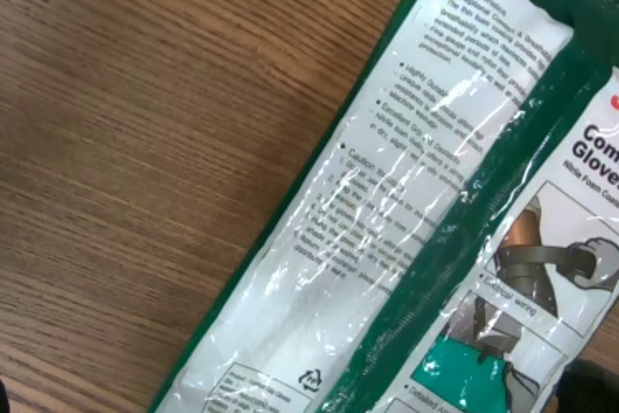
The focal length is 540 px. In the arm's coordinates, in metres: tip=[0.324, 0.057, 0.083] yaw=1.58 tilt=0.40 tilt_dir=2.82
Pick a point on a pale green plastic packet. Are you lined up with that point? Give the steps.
Pale green plastic packet: at (542, 116)
Spot straight below the gripper: (248, 284)
Error right in the image: about 0.103 m
Error up in the image: about 0.057 m
Image right, in the arm's axes = (cos(yaw), sin(yaw)) = (cos(1.58), sin(1.58)) = (-0.009, 1.000)
Image up, in the arm's axes = (-sin(yaw), cos(yaw)) = (-1.000, -0.009)
Move = error right * image right + error up * image up = 0.103 * (-0.009, 1.000) + 0.057 * (-1.000, -0.009) = (-0.058, 0.102) m
New position = tip + move = (0.324, 0.057) + (-0.058, 0.102) = (0.266, 0.159) m
Length of the move = sqrt((-0.058)^2 + 0.102^2) = 0.117 m
Lined up (within 0.02 m)? 0.117 >= 0.02, so no
